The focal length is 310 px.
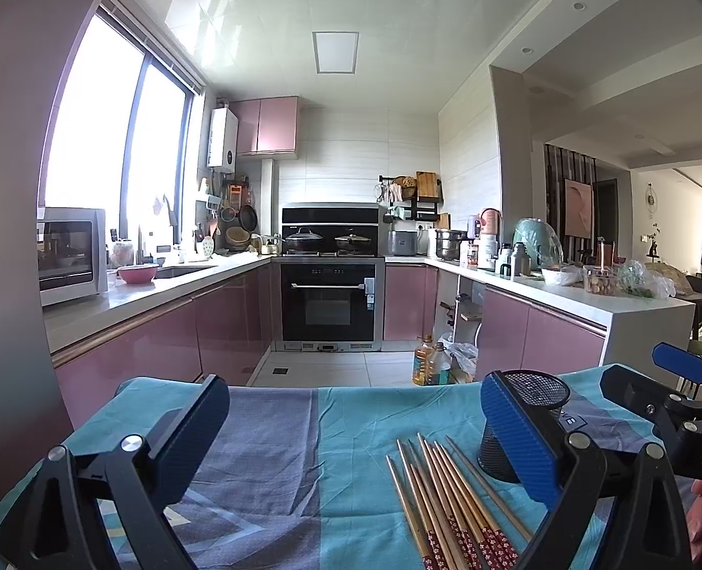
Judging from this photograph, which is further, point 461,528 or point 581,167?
point 581,167

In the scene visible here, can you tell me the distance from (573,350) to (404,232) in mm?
1965

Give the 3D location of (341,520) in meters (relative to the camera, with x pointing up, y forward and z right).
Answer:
(-0.206, 0.219, -0.009)

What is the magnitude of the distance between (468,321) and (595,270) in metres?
0.949

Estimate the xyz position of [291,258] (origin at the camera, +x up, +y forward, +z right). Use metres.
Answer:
(0.207, 2.447, -0.470)

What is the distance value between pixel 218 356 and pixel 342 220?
1.837m

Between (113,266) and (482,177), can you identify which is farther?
(482,177)

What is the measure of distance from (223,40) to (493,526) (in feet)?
7.991

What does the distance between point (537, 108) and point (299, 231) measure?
8.786 ft

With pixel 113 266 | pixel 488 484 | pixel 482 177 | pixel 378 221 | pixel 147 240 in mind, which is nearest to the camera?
pixel 488 484

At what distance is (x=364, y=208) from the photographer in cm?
284.4

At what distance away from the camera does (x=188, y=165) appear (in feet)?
6.914

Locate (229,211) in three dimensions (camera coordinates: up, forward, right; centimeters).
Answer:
(67.5, 267.8, -111.1)

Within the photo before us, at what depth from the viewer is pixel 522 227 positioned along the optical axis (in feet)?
5.416

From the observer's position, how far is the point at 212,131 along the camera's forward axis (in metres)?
2.213

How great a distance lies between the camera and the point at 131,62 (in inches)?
44.99

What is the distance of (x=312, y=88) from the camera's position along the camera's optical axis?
2.365 meters

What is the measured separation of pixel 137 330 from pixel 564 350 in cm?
124.9

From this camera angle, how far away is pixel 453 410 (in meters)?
0.400

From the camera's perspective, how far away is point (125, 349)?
636 mm

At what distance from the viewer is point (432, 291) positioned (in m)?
2.401

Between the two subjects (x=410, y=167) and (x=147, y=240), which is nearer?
(x=147, y=240)

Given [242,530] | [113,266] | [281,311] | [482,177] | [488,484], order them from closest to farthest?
[242,530], [488,484], [113,266], [482,177], [281,311]
